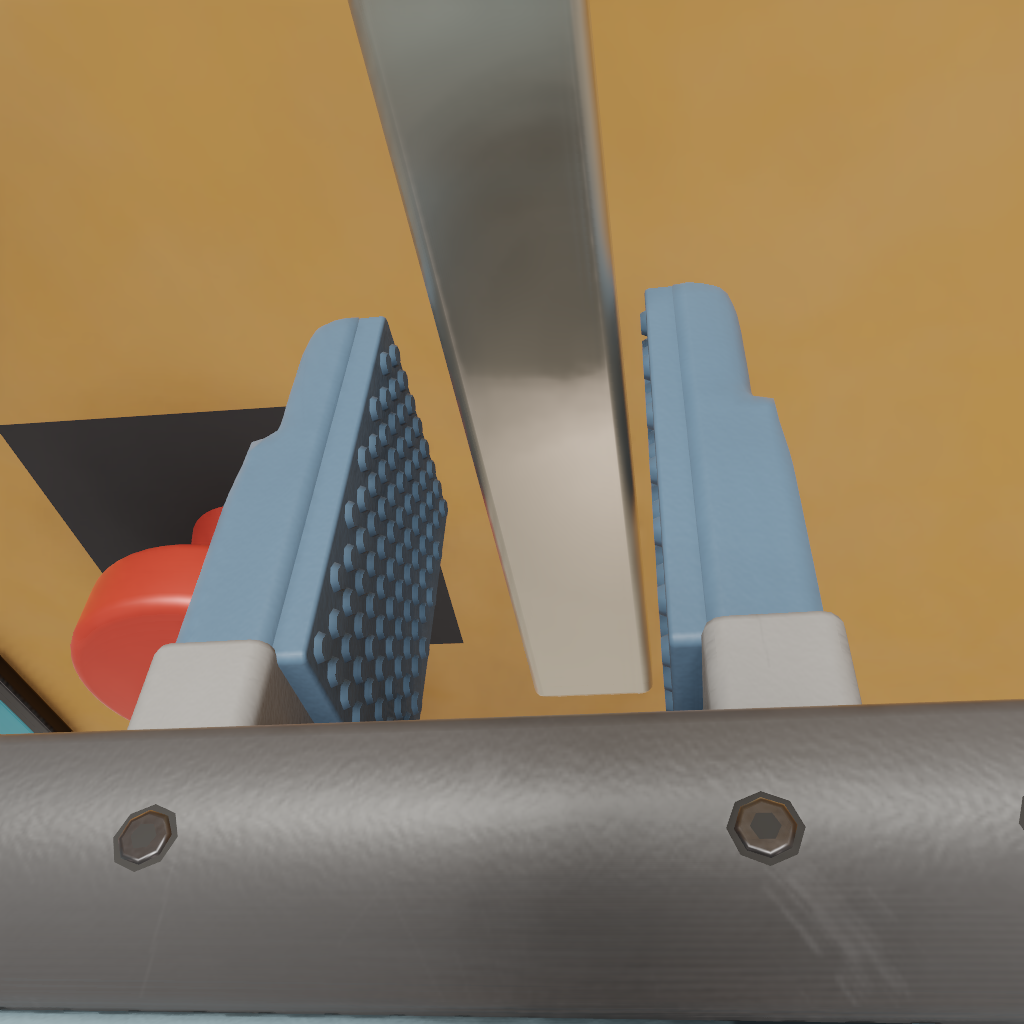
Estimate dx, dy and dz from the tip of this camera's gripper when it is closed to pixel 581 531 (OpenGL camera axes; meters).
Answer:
(0.007, -0.017, -0.008)

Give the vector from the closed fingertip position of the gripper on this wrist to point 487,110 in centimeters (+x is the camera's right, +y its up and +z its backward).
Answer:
(-0.5, 2.6, 3.8)

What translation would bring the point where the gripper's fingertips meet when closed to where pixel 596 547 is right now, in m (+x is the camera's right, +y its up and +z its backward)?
(0.010, -0.019, -0.010)

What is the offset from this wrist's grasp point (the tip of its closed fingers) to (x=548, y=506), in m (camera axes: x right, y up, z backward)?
(0.002, -0.013, -0.004)

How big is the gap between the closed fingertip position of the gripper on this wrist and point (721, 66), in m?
0.088

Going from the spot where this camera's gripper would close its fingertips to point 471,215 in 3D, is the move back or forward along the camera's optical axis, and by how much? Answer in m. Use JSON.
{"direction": "back", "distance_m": 0.030}

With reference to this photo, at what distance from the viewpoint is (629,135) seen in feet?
0.603

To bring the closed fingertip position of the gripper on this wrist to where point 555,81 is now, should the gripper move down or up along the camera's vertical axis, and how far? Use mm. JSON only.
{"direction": "up", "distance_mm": 27}

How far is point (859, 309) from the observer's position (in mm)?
211

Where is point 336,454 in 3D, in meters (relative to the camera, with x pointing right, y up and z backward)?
(-0.019, 0.006, -0.102)

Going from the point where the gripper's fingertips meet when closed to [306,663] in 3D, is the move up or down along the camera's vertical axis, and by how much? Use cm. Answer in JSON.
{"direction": "down", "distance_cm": 2.8}

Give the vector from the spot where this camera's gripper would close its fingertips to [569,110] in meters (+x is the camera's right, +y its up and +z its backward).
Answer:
(0.003, 0.025, 0.039)

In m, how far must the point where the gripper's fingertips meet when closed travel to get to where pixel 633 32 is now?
0.085

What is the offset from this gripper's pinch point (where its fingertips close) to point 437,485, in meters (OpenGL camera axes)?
(-0.014, -0.010, -0.008)

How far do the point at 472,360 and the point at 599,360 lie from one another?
16 mm

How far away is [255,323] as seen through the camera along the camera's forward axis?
0.732 ft

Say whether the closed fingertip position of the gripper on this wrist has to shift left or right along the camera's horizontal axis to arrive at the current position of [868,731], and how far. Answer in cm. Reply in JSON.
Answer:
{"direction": "right", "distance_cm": 2.1}

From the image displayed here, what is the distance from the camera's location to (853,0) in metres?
0.164

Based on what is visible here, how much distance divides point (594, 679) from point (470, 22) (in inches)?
4.45

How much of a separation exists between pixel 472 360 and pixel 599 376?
1.6 cm
